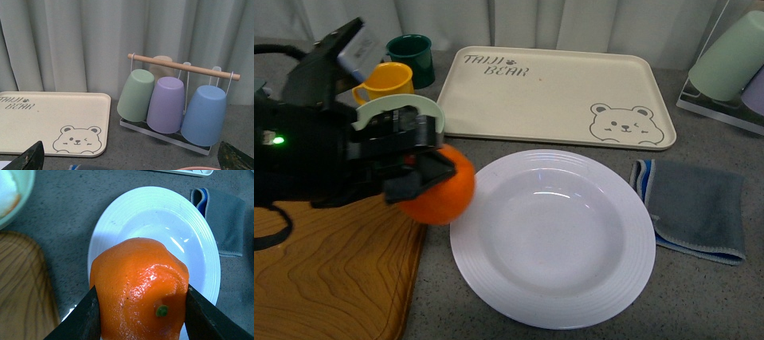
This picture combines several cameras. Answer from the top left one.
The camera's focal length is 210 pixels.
required lateral move for the cup rack at (189, 68): right
the cup rack at (189, 68) distance from viewpoint (cm): 47.5
